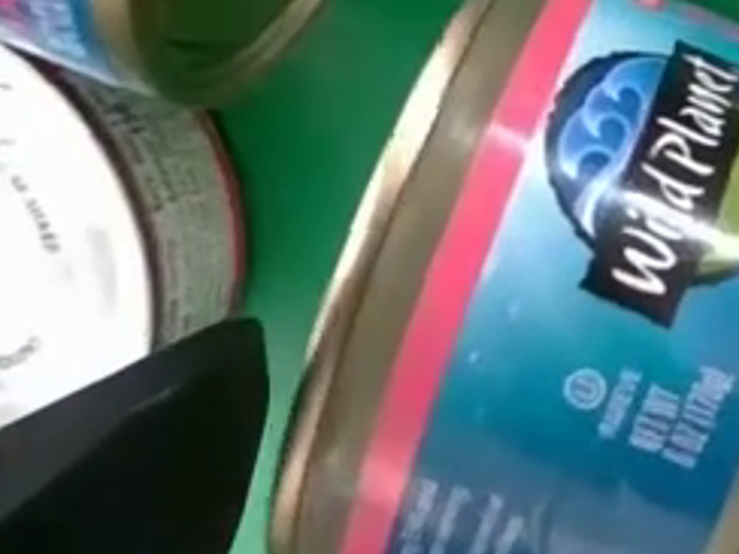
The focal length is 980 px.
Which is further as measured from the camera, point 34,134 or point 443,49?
point 34,134

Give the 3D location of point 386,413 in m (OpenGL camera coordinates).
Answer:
(0.002, -0.012, -0.091)

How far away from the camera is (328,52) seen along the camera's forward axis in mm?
172

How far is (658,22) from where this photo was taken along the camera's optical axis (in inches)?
3.87

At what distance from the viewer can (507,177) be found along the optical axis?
0.292 ft

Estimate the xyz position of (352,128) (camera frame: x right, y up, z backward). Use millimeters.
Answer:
(-2, 26, -174)

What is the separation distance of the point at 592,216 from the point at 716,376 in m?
0.018

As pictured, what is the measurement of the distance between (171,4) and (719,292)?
67 mm

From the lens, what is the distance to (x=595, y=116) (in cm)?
9.0

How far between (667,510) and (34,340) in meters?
0.124

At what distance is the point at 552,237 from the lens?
0.286 ft

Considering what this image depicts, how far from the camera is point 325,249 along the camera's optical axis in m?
0.185

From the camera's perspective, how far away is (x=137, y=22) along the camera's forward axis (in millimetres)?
106

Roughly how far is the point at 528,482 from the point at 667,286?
0.86 inches

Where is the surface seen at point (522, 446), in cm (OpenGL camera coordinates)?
(1.4, -1.5, -8.8)

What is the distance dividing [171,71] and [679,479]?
0.243 ft

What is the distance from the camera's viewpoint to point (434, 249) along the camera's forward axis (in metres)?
0.089

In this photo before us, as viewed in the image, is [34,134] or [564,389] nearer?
[564,389]

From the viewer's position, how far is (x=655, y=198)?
87mm

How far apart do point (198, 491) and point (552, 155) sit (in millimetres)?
44

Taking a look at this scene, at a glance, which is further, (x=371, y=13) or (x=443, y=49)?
(x=371, y=13)
